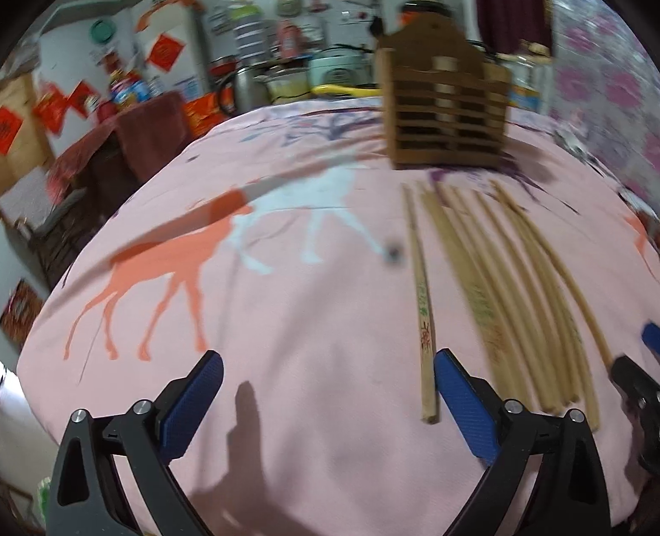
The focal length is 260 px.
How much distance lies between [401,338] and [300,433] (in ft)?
0.223

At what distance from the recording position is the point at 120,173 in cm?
131.0

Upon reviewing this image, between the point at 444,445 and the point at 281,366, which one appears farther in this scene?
the point at 281,366

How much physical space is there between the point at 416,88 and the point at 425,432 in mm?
278

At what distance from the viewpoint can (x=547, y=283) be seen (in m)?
0.135

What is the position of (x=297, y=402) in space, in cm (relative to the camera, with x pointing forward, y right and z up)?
(10.8, -1.5, -6.1)

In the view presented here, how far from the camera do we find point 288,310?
0.484ft

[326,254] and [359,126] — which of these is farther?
[359,126]

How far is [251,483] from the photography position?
0.258ft

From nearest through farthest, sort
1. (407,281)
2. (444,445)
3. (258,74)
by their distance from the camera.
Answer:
(444,445) < (407,281) < (258,74)

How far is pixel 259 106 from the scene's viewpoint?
32.70 inches

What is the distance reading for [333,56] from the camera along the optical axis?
0.709 metres

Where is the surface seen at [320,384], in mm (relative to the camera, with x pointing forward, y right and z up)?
(114, -4, -54)

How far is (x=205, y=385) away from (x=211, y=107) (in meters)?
2.116

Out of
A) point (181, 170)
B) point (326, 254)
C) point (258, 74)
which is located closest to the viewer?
point (326, 254)

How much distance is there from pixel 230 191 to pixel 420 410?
24.3cm

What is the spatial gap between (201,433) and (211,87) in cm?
259.9

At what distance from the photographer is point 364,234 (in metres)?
0.190

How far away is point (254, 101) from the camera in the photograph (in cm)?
81.3

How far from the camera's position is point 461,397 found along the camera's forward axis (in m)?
0.081

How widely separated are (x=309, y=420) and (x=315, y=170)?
0.245 metres

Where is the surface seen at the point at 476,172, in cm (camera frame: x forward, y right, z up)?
(24.5, 16.3, 10.8)

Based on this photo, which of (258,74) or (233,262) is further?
(258,74)
